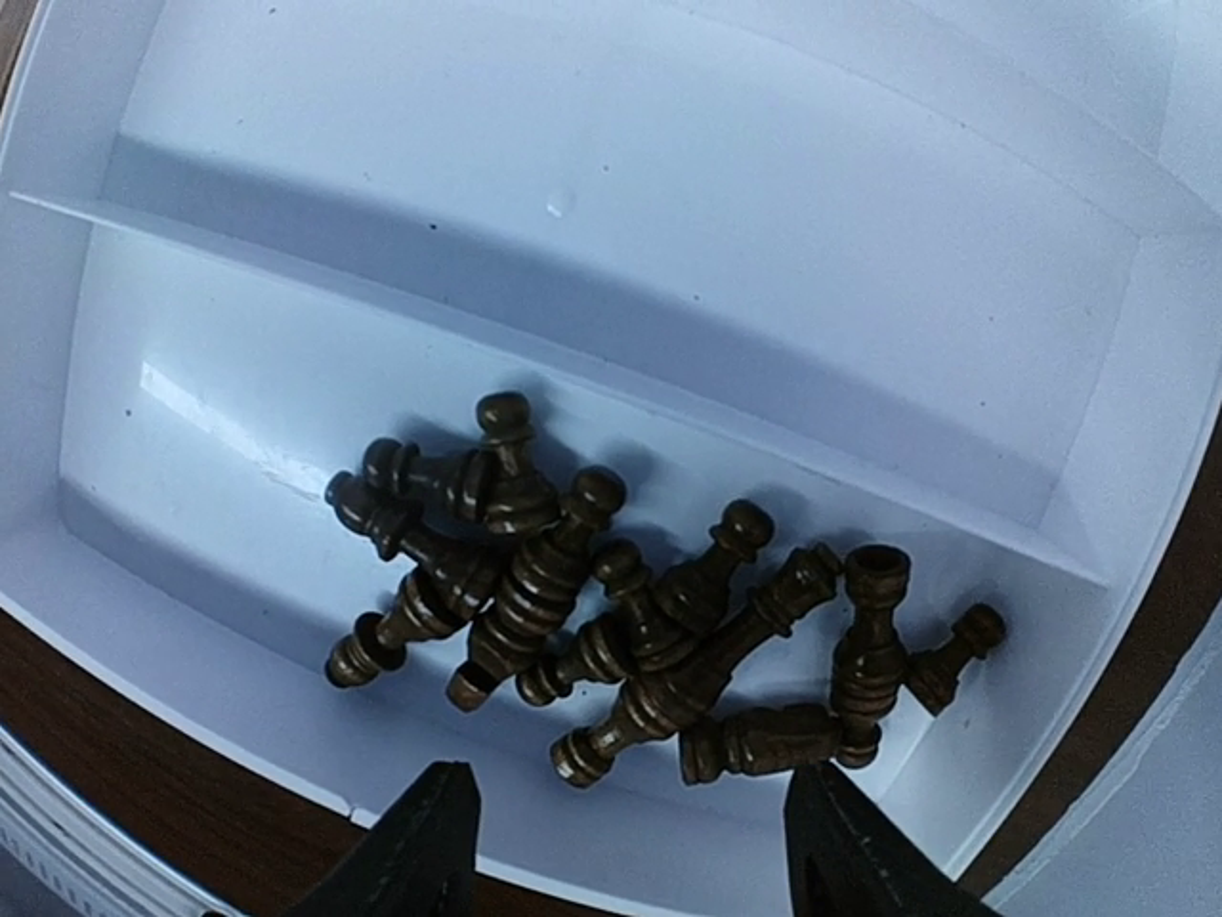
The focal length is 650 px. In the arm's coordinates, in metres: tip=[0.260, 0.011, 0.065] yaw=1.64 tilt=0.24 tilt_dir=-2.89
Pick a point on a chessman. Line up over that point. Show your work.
Chessman: pixel (503, 577)
Going straight down, the gripper lands at: (638, 677)
Offset right in the image ≈ -0.027 m
Offset up in the image ≈ 0.023 m
Image right, in the arm's axes = (cos(yaw), sin(yaw)) = (cos(1.64), sin(1.64)) = (-0.069, 0.998)
Image up, in the arm's axes = (-sin(yaw), cos(yaw)) = (-0.998, -0.069)
Move = offset right × image right + offset up × image up = -0.027 × (-0.069, 0.998) + 0.023 × (-0.998, -0.069) = (-0.021, -0.029) m
Goal = tip + move = (0.260, 0.011) + (-0.021, -0.029) = (0.239, -0.018) m
Length of the move = √((-0.021)² + (-0.029)²) = 0.036 m
Lined up to begin with (within 0.02 m)? 0.036 ≥ 0.02, so no
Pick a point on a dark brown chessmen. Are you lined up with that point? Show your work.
Dark brown chessmen: pixel (936, 669)
Going straight down, the gripper lands at: (638, 677)
Offset right in the image ≈ 0.069 m
Offset up in the image ≈ -0.003 m
Image right, in the arm's axes = (cos(yaw), sin(yaw)) = (cos(1.64), sin(1.64)) = (-0.069, 0.998)
Image up, in the arm's axes = (-sin(yaw), cos(yaw)) = (-0.998, -0.069)
Move = offset right × image right + offset up × image up = 0.069 × (-0.069, 0.998) + (-0.003) × (-0.998, -0.069) = (-0.002, 0.069) m
Goal = tip + move = (0.260, 0.011) + (-0.002, 0.069) = (0.258, 0.080) m
Length of the move = √((-0.002)² + 0.069²) = 0.069 m
Lined up (within 0.02 m)? 0.069 ≥ 0.02, so no
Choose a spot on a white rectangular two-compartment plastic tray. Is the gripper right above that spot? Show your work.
White rectangular two-compartment plastic tray: pixel (867, 266)
Going straight down, the gripper lands at: (638, 677)
Offset right in the image ≈ 0.048 m
Offset up in the image ≈ 0.085 m
Image right, in the arm's axes = (cos(yaw), sin(yaw)) = (cos(1.64), sin(1.64)) = (-0.069, 0.998)
Image up, in the arm's axes = (-sin(yaw), cos(yaw)) = (-0.998, -0.069)
Move = offset right × image right + offset up × image up = 0.048 × (-0.069, 0.998) + 0.085 × (-0.998, -0.069) = (-0.088, 0.042) m
Goal = tip + move = (0.260, 0.011) + (-0.088, 0.042) = (0.172, 0.053) m
Length of the move = √((-0.088)² + 0.042²) = 0.098 m
Lined up (within 0.02 m)? 0.098 ≥ 0.02, so no
